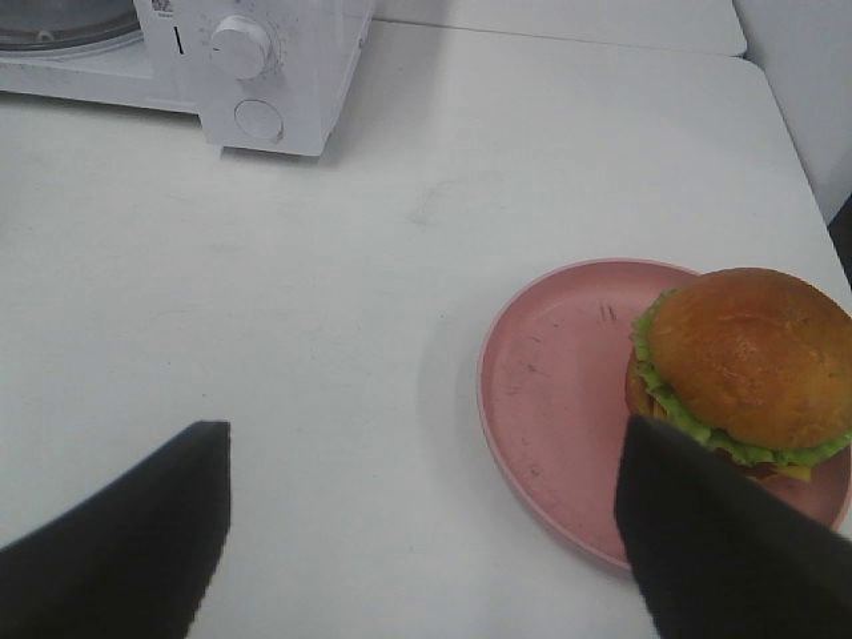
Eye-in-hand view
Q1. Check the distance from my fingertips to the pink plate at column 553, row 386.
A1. It measures 0.301 metres.

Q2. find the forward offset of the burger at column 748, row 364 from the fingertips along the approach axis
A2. That'd be 0.181 metres.

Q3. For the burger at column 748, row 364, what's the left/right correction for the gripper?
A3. For the burger at column 748, row 364: 0.157 metres right.

